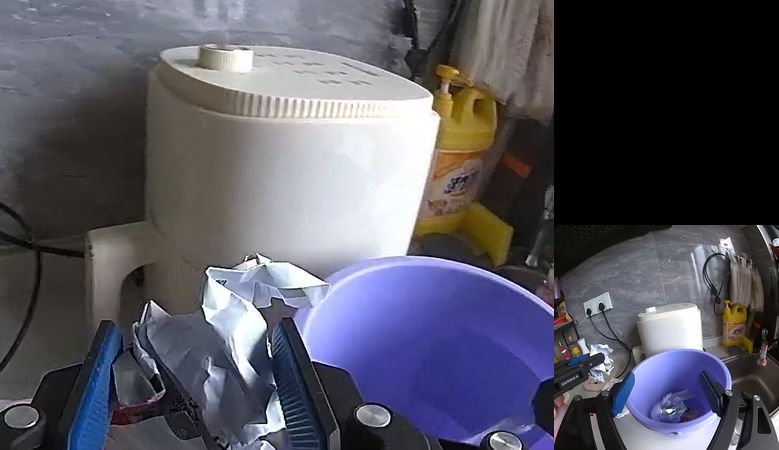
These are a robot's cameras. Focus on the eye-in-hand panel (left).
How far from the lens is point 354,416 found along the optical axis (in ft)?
0.257

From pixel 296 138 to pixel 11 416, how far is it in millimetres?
204

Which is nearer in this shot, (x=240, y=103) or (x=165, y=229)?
(x=240, y=103)

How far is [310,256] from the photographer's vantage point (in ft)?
0.950

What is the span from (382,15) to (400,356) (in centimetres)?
39.8

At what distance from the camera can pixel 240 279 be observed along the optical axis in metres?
0.120

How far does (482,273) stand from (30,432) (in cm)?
28.0

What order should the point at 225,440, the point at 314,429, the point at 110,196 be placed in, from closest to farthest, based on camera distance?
the point at 314,429 < the point at 225,440 < the point at 110,196

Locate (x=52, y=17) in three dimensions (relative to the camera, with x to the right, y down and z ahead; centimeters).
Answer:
(-18.9, -18.4, 33.3)

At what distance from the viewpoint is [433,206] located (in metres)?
0.604

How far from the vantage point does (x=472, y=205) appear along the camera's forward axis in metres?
0.646

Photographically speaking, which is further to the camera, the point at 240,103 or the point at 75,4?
the point at 75,4

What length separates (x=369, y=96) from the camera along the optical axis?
0.882 ft

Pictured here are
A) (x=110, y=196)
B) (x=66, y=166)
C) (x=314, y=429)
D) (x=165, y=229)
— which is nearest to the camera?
(x=314, y=429)

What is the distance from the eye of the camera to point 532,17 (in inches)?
20.39

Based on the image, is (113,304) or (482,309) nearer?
(482,309)

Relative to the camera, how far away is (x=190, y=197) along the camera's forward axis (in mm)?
282

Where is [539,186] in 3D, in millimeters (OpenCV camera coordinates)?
(436, -59, 660)

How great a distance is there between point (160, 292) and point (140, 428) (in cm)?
24.5

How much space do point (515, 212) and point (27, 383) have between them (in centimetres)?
72.5

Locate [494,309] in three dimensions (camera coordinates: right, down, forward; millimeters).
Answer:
(148, 56, 279)

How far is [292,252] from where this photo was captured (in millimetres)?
283
